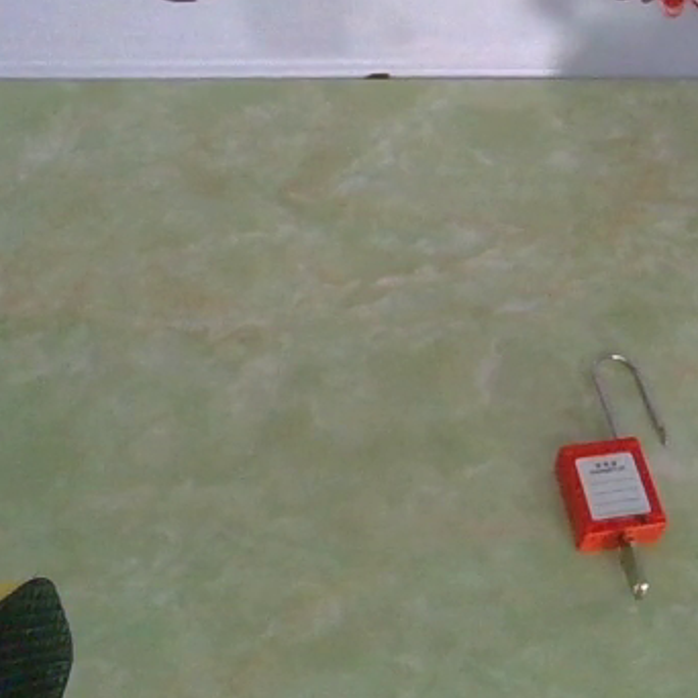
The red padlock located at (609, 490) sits 0.278 meters from the gripper's fingertips.
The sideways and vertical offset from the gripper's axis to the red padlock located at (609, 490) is 0.068 meters right and 0.167 meters down.
